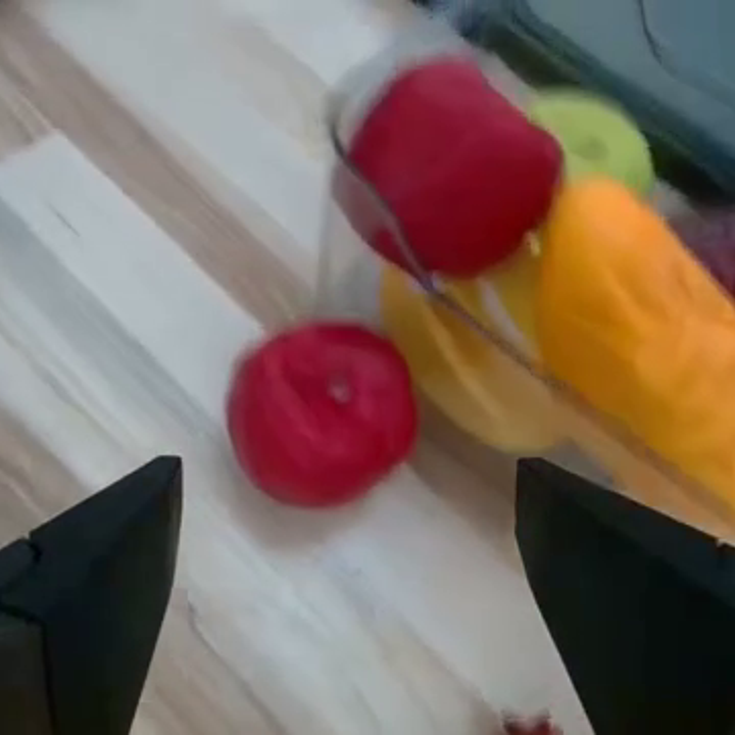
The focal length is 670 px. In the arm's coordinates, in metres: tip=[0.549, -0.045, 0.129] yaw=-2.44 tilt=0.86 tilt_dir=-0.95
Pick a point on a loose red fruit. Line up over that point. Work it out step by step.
Loose red fruit: pixel (325, 411)
Spot straight below the gripper: (281, 615)
Error right in the image ≈ 0.008 m
Error up in the image ≈ 0.053 m
Image right, in the arm's axes = (cos(yaw), sin(yaw)) = (cos(-2.44), sin(-2.44)) = (-0.764, -0.645)
Image up, in the arm's axes = (-sin(yaw), cos(yaw)) = (0.645, -0.764)
Move = error right · image right + error up · image up = 0.008 · (-0.764, -0.645) + 0.053 · (0.645, -0.764) = (0.028, -0.046) m
Target = tip + move = (0.549, -0.045) + (0.028, -0.046) = (0.577, -0.091) m
Length of the move = √(0.028² + (-0.046)²) = 0.054 m
Already lined up (within 0.02 m)? 0.054 ≥ 0.02, so no
